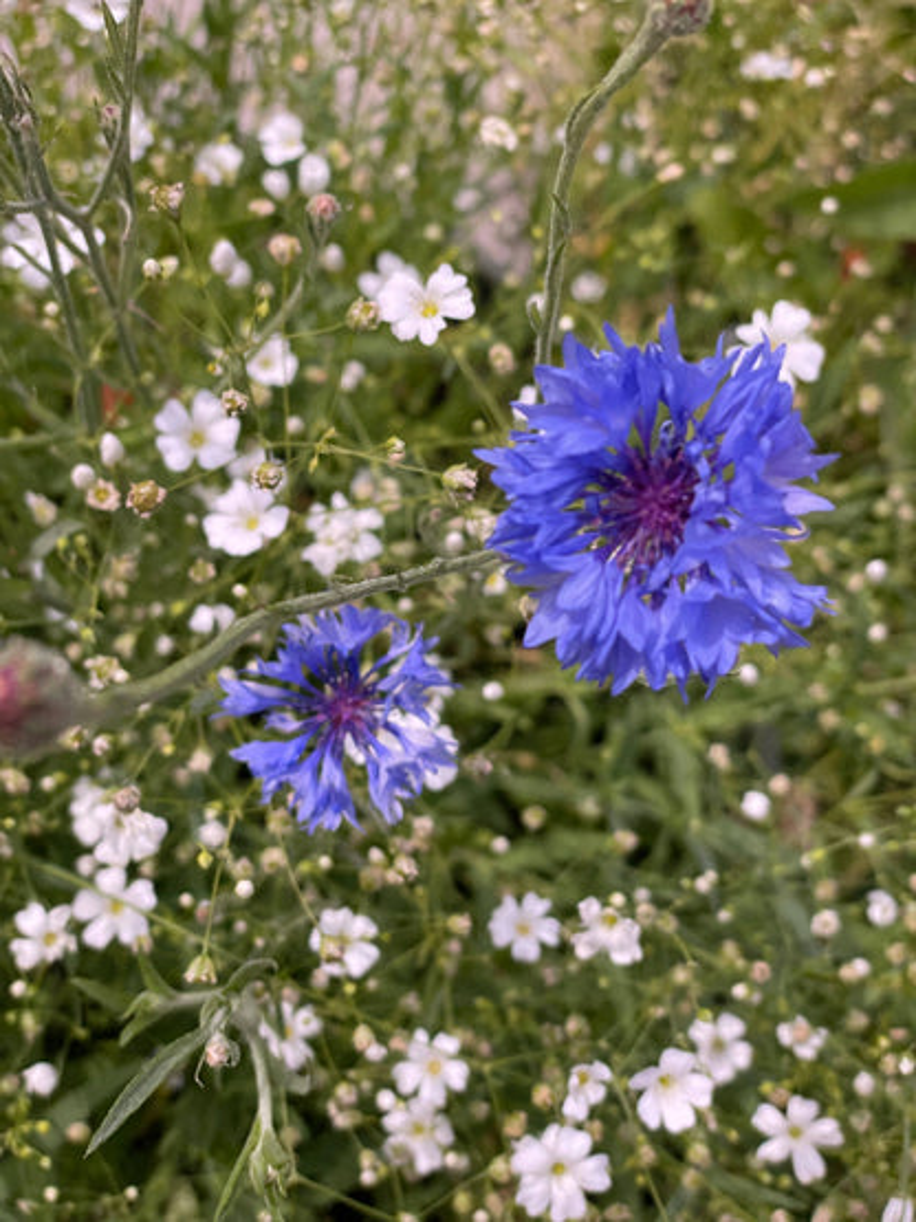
What's the depth to the green stem at 258,622?
Answer:
9.1 inches.
The green leaf at 146,1084 is how far from the camera?
Answer:
9.3 inches.
The green stem at 258,622 and the green leaf at 146,1084: distance?
Answer:
2.4 inches.
What's the as-the-crow-flies distance from the surface at 49,571 to the purple flower center at 646,505?
Answer:
4.7 inches.
What depth does the camera see the surface at 652,529 at?
Answer:
9.2 inches.
How far apart are the surface at 16,685 and the surface at 652,529 in real space, point to point?
Answer:
3.2 inches.
which one is more distant the purple flower center at 646,505 or the surface at 49,571
Answer:
The surface at 49,571.
